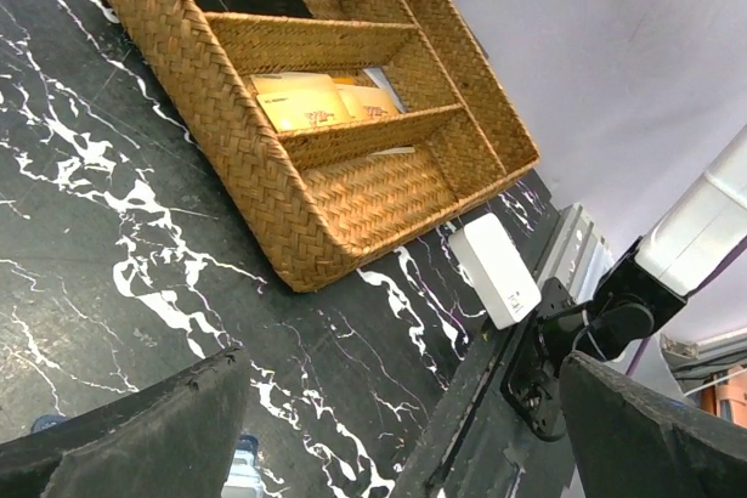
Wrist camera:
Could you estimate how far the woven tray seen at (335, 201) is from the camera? Roughly 414 millimeters
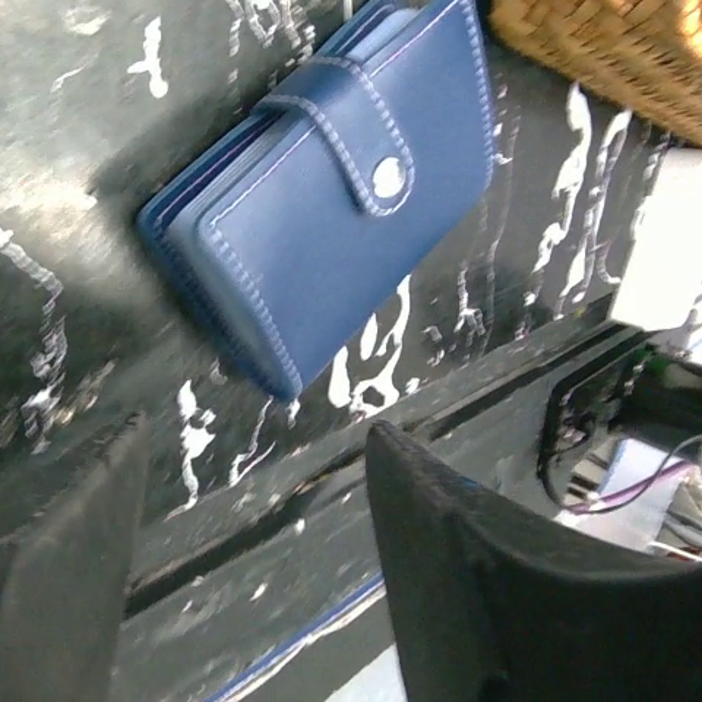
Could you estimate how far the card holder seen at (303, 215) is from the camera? Roughly 155 millimeters
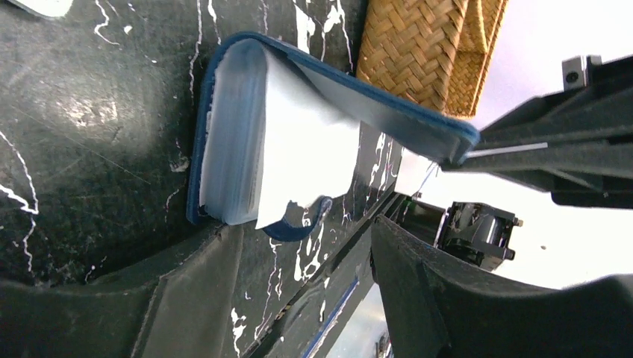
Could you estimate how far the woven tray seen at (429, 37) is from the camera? Roughly 195 millimeters
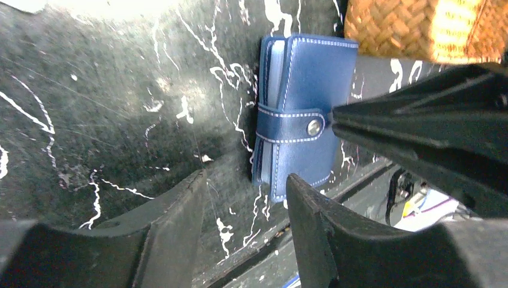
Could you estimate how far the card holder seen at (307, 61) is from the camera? Roughly 146 millimeters
